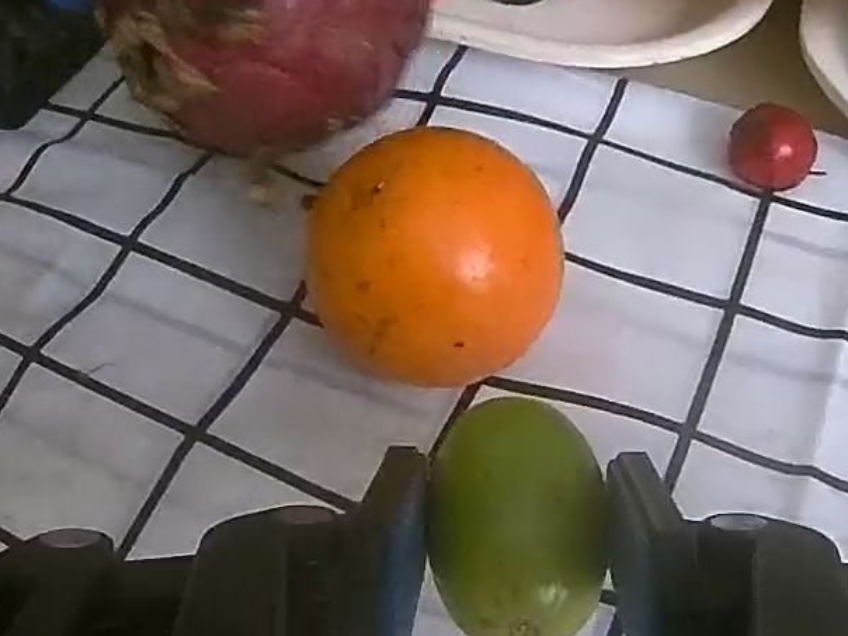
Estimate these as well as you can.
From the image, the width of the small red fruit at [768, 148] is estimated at 2 cm.
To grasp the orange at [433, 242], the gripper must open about 5 cm.
